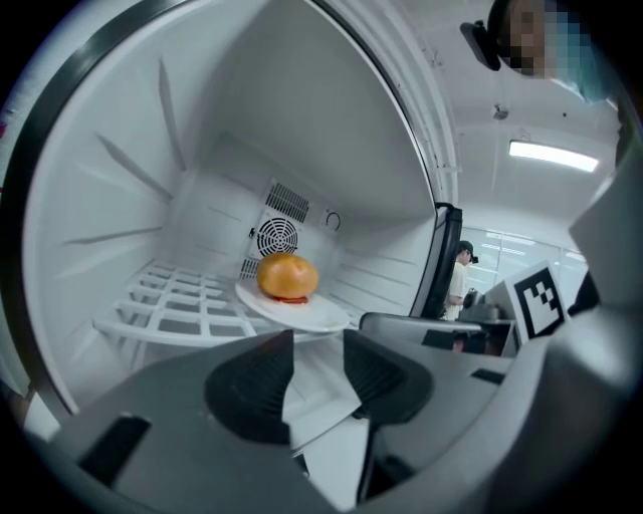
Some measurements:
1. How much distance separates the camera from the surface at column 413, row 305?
24.5 cm
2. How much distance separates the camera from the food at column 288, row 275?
17.0 cm
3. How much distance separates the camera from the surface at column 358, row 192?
26.9 cm
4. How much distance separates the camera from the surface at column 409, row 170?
17.1 cm
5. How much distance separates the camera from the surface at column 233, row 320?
11.0 cm
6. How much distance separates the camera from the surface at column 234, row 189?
20.7 cm
